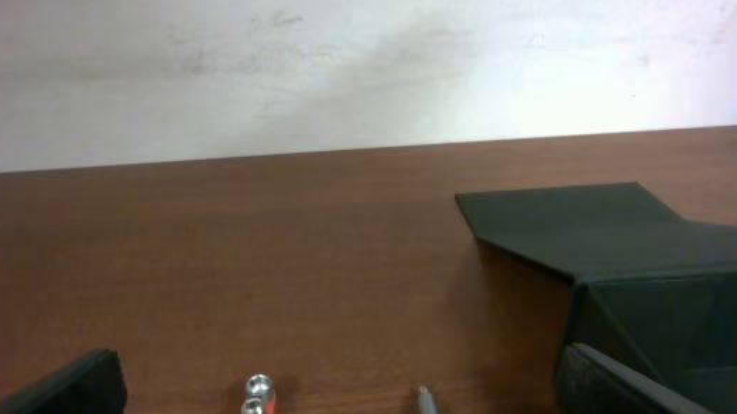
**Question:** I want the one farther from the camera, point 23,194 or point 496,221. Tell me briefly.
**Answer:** Of the two, point 23,194 and point 496,221, the farther is point 23,194.

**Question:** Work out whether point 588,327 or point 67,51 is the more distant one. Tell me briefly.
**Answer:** Of point 588,327 and point 67,51, the one with the larger depth is point 67,51.

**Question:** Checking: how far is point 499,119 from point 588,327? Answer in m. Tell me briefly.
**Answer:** Going straight from point 499,119 to point 588,327 covers 0.422 m.

